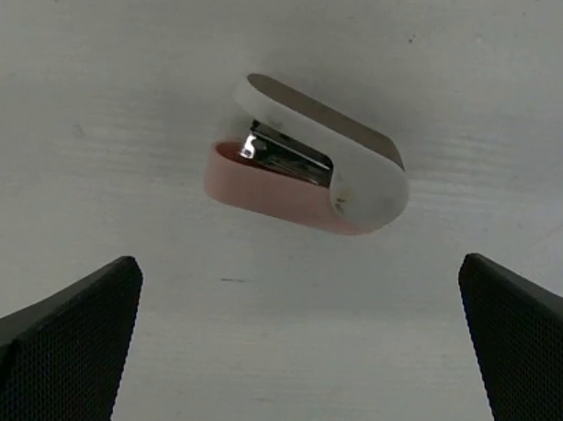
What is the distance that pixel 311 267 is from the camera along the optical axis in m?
0.221

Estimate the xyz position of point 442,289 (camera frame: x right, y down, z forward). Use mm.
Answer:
(67, 33, 222)

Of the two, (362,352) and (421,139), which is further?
(362,352)

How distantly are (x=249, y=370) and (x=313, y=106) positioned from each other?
12.7 cm

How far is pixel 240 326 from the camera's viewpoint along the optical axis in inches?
9.27

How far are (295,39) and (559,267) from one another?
0.139 metres

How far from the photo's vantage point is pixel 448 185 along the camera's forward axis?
7.95 inches

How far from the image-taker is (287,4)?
0.581 ft

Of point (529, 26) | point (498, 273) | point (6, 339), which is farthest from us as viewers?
point (529, 26)

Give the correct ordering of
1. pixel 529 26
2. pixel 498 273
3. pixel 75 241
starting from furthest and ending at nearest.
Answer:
pixel 75 241 → pixel 529 26 → pixel 498 273

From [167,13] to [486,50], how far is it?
0.109m

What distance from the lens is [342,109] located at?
192 millimetres

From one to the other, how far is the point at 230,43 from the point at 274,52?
0.050 feet

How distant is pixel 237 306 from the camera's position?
0.231 meters

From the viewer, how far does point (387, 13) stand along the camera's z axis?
0.176 m

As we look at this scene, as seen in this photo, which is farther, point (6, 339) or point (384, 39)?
point (384, 39)

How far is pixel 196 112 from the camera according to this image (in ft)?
0.640

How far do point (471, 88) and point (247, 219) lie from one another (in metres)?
0.096

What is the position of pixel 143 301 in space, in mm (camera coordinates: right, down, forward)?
(-58, 38, 232)

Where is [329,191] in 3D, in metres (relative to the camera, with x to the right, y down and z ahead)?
(0.016, -0.006, 0.180)

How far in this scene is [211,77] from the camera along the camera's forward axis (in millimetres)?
189

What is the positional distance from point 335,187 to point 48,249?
0.404 feet
